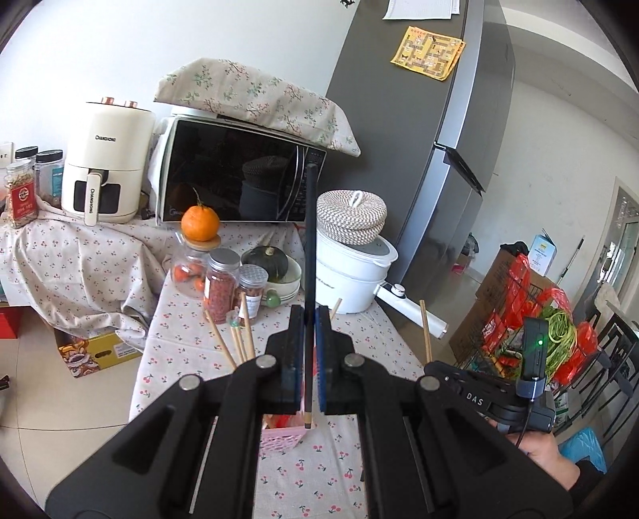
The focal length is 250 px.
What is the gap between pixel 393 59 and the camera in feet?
2.090

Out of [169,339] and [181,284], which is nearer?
[169,339]

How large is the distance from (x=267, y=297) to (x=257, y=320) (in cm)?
6.3

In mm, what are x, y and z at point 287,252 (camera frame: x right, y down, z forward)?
(-72, 7, 844)

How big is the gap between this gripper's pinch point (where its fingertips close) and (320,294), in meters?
0.475

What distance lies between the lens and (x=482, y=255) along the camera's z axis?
2311 millimetres

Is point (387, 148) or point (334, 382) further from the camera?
point (387, 148)

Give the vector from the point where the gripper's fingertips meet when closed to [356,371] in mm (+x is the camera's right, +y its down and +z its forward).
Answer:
(16, 5, -58)

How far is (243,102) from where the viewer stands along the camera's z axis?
454 millimetres

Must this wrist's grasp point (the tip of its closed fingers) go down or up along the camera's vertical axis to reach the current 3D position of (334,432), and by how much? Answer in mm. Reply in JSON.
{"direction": "down", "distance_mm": 254}

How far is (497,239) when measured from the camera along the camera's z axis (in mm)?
2179

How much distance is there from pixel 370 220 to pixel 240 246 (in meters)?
0.396

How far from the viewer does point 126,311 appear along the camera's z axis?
0.511 metres

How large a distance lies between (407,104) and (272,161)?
1.589 feet

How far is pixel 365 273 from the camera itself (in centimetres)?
55.2

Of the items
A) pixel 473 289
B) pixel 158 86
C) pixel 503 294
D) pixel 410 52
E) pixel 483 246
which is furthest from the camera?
pixel 483 246

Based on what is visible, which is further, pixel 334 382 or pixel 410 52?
pixel 410 52

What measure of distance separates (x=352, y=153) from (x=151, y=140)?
567 mm

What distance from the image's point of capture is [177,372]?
321 mm

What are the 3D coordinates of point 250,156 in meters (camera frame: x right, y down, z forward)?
(-0.144, -0.233, 0.565)

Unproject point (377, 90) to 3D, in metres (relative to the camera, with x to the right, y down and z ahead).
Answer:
(0.247, -0.577, 0.722)

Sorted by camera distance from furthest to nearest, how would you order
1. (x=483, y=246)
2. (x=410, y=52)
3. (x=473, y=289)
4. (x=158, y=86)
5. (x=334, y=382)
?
(x=483, y=246) > (x=473, y=289) > (x=410, y=52) > (x=158, y=86) > (x=334, y=382)

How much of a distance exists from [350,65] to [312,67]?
0.160 metres

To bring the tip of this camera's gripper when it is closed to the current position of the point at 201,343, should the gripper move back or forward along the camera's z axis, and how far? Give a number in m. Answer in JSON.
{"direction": "forward", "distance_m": 0.266}

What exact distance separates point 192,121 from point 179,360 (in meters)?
0.465

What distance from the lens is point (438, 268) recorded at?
1.040m

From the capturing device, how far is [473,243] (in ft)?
7.508
